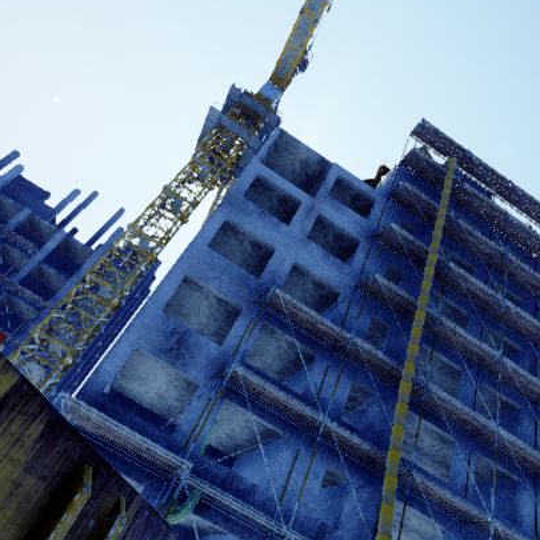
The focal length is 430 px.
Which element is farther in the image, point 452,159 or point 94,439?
point 452,159

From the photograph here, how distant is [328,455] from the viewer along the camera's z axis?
1695 cm

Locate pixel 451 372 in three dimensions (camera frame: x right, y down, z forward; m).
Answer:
(10.24, 5.82, 23.72)

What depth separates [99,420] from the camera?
12279mm

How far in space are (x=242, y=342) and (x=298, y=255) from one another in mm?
5955

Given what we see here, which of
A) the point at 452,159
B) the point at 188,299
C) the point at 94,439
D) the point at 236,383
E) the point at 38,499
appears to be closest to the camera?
the point at 38,499

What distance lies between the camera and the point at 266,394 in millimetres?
16256

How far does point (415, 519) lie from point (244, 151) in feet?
110

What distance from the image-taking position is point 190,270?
1879cm

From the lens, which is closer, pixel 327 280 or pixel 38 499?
pixel 38 499

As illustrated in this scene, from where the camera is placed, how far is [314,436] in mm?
17110

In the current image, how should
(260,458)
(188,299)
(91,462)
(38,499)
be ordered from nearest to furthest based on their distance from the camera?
(38,499), (91,462), (260,458), (188,299)

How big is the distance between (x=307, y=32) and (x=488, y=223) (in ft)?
95.9

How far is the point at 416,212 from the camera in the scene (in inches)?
1064

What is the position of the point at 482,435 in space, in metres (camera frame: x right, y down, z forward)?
(10.09, 7.88, 19.86)

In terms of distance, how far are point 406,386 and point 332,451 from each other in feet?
13.1

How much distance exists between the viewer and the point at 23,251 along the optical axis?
41.2 metres

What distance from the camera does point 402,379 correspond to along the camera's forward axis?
17602 millimetres

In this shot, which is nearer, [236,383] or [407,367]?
[236,383]

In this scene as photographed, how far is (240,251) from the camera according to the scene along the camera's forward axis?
919 inches

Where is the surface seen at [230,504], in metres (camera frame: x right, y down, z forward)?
(-1.23, 7.31, 13.00)

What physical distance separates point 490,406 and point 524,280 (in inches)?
309

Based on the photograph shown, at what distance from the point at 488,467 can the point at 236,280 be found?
16160 mm
